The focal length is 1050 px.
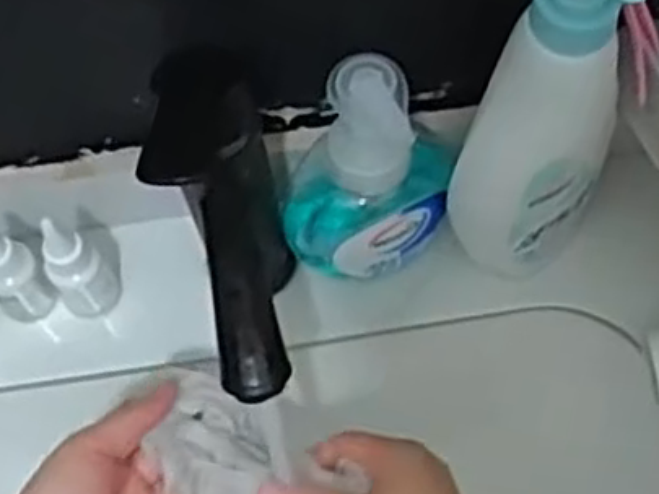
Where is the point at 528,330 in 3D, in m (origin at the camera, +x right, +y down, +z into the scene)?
(0.146, 0.062, 0.767)

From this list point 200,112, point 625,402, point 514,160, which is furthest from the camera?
point 625,402

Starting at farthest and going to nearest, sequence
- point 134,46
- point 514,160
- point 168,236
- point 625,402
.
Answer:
point 625,402, point 168,236, point 134,46, point 514,160

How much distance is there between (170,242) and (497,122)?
23.3 cm

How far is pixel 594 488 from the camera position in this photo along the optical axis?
70.6 cm

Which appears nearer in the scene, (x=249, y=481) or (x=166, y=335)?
(x=249, y=481)

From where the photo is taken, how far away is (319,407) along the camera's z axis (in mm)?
640

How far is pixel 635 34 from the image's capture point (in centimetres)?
47.1

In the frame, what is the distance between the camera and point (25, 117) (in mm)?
557

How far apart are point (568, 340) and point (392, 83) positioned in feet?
1.103

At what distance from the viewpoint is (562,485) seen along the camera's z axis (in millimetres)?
728

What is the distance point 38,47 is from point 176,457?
20.9 centimetres

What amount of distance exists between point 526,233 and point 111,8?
230 millimetres

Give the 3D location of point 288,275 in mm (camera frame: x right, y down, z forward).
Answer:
(-23, 16, 599)

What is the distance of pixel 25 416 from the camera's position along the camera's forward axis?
60.8 centimetres

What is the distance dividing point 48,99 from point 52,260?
8.3 cm

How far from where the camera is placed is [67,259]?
1.808 feet

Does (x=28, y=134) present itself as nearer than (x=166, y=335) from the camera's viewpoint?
Yes

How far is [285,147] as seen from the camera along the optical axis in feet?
1.886

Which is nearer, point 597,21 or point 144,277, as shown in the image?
point 597,21

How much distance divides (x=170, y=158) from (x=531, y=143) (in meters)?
0.166

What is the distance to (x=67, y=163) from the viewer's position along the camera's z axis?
0.581m

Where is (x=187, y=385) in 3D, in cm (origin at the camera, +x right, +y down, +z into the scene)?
(-6.9, 6.9, 52.1)
